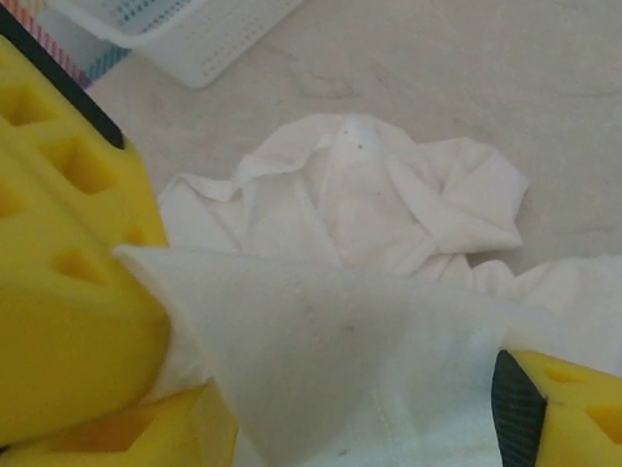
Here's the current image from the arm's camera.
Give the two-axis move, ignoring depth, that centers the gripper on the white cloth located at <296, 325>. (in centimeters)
Left 1.1 centimeters, then up 1.8 centimeters.
